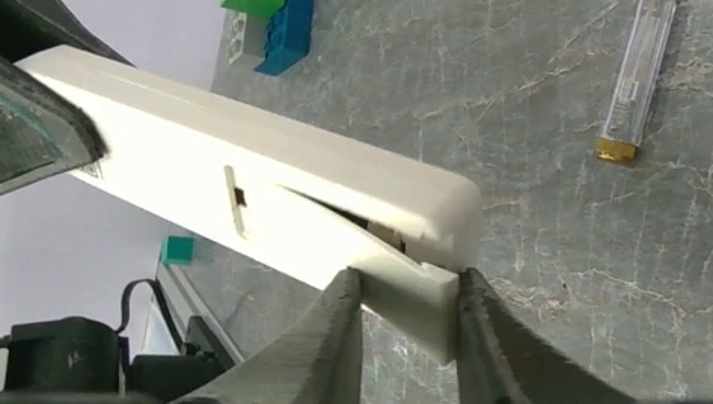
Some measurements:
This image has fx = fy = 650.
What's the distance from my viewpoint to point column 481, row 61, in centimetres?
I'd estimate 29.1 cm.
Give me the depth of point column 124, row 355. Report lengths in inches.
Somewhere near 20.2 in.
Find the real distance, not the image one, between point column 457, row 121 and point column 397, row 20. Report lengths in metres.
That's roughly 0.095 m.
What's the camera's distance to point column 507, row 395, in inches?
I'd estimate 3.0 in.
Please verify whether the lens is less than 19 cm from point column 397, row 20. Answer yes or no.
No.
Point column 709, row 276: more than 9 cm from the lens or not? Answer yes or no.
Yes.
